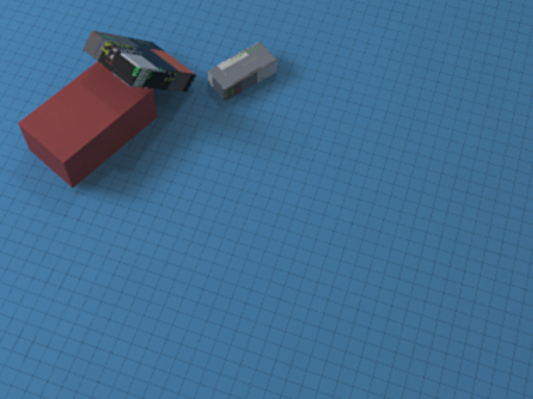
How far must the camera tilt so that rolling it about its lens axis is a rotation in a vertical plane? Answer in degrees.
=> 61
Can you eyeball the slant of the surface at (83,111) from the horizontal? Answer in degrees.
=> 0
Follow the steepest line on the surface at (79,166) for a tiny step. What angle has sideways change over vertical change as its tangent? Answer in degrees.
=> 0
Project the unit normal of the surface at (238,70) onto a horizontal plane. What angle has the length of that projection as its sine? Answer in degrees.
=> 1
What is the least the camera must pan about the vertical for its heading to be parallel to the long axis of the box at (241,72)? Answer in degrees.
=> 50
